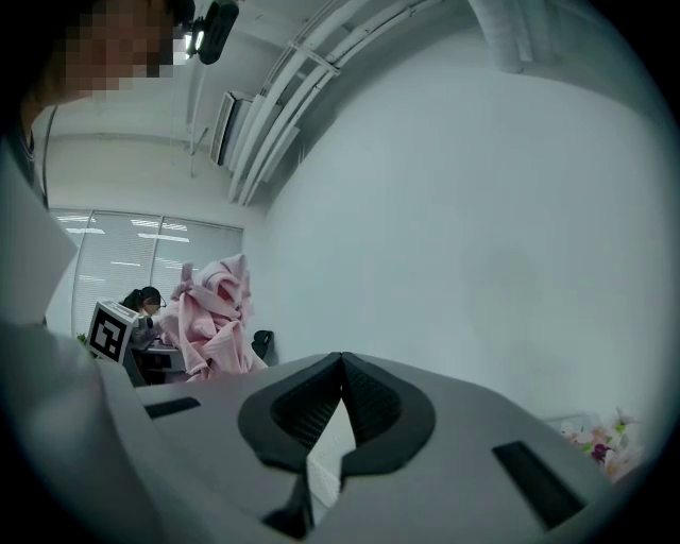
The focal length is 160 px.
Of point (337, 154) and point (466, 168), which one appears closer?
point (466, 168)

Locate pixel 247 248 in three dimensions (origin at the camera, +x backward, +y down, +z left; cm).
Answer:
(-189.5, -30.1, 122.5)

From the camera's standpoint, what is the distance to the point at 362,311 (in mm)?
709

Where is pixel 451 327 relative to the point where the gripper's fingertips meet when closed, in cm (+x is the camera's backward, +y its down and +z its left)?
(-33.0, 12.5, -35.2)

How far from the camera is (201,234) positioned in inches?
61.37

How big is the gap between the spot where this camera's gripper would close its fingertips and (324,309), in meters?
0.83

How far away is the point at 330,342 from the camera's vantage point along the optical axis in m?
0.85

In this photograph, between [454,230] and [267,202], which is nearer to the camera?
[454,230]

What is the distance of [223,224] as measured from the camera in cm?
174.8

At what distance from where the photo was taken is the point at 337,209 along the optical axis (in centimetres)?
90.2

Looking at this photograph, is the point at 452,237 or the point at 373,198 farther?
the point at 373,198

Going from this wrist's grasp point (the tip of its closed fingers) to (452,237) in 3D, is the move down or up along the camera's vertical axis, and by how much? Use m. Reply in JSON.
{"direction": "up", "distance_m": 0.163}

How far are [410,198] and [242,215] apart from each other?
7.134 ft

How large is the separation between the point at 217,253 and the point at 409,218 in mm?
2071

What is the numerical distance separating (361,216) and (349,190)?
0.21m

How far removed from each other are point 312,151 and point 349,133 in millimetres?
502

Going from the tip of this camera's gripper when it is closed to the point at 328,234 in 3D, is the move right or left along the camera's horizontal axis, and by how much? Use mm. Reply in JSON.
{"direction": "left", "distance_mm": 71}

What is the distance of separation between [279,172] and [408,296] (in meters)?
2.23

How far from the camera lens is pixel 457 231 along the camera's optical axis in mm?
443

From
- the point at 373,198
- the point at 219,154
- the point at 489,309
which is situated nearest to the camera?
the point at 489,309

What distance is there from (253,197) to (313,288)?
6.398 ft

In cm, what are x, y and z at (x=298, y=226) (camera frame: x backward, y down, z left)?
(-126.5, -36.4, 35.8)

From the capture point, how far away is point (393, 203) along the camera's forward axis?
2.057ft

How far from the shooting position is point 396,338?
1.881 ft

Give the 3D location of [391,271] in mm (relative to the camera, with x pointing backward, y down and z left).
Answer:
(-618, 1, -196)

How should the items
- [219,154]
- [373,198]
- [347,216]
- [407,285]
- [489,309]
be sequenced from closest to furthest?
1. [489,309]
2. [407,285]
3. [373,198]
4. [347,216]
5. [219,154]

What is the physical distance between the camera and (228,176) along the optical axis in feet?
6.10
